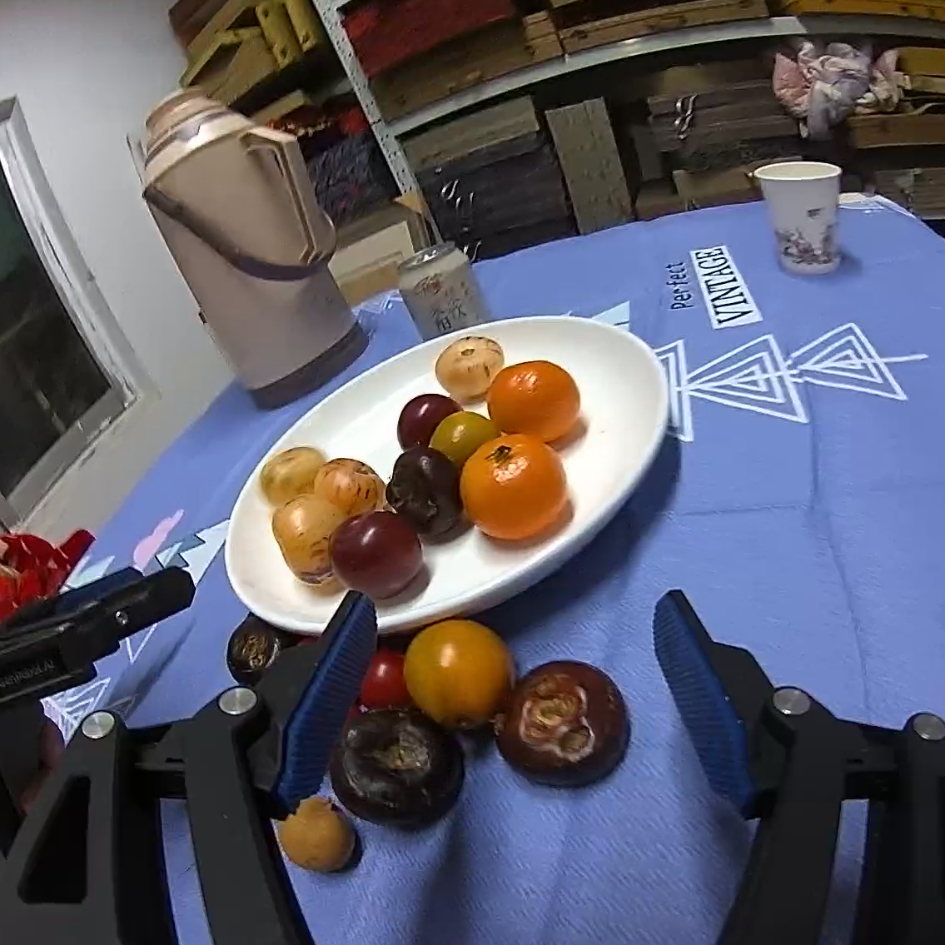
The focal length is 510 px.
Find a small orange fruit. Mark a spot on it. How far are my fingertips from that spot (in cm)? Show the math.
Where the fingertips would meet: pixel (517, 612), depth ≈ 12.9 cm
Small orange fruit: pixel (532, 399), depth ≈ 24.6 cm
Ahead = object depth - fingertip depth = 24.6 - 12.9 = 11.7 cm
Right of the fingertips ≈ 0.8 cm
Down from the fingertips ≈ -7.1 cm
Distance = sqrt(ahead^2 + right^2 + down^2) = sqrt(11.7^2 + 0.8^2 + (-7.1)^2) = 13.7 cm
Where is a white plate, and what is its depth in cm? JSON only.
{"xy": [625, 399], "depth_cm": 26.2}
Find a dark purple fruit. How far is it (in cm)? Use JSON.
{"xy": [398, 770], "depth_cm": 13.9}
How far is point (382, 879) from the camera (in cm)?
12.6
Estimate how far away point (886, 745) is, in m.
0.06
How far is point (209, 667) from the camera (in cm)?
23.5
